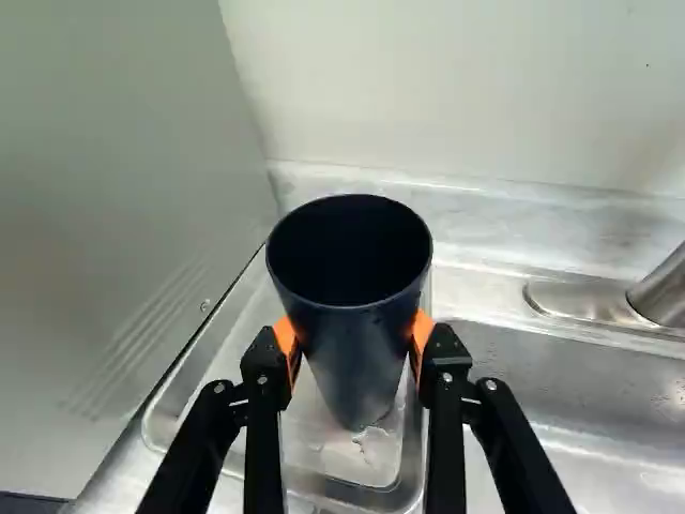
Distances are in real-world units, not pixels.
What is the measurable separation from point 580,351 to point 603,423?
0.170 m

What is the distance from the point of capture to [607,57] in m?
0.230

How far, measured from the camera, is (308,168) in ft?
1.251

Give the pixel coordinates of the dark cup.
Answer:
(352, 359)

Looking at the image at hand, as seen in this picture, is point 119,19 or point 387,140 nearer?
point 119,19

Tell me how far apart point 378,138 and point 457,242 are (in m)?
0.184

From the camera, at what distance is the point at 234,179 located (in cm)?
28.6

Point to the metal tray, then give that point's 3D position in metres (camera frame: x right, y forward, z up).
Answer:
(165, 419), at (-0.165, 0.223, -0.134)

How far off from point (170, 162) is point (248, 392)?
0.198m

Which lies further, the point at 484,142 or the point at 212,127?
the point at 484,142

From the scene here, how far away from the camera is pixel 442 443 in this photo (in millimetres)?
96

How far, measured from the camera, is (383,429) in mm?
217

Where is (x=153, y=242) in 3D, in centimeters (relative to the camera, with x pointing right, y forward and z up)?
(-16.1, 20.6, 2.0)

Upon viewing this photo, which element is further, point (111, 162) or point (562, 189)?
point (562, 189)

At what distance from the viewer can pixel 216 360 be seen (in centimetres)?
27.4

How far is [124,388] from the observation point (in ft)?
0.657

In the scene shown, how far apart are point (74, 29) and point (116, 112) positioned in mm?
45

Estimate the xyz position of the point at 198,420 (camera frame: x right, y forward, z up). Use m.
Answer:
(-0.063, 0.105, -0.063)

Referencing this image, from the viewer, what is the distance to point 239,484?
8.01 inches
